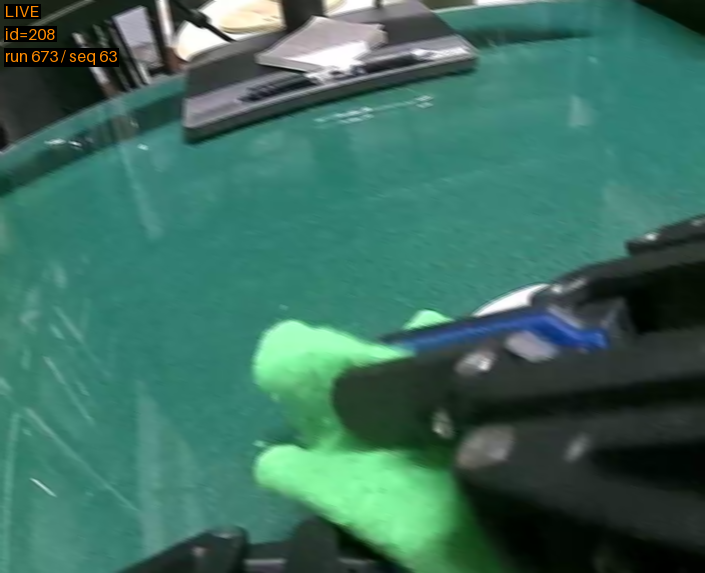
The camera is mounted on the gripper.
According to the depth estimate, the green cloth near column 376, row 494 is 103 mm from the camera.
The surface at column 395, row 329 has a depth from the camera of 225 mm.
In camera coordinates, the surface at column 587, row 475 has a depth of 56 mm.
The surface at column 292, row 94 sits 376 mm from the camera.
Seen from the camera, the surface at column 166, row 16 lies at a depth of 2589 mm.
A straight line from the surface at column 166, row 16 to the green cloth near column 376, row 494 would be 3061 mm long.
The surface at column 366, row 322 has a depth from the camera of 230 mm.
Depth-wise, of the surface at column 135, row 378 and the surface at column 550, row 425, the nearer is the surface at column 550, row 425.
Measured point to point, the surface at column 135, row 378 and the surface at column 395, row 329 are 117 mm apart.
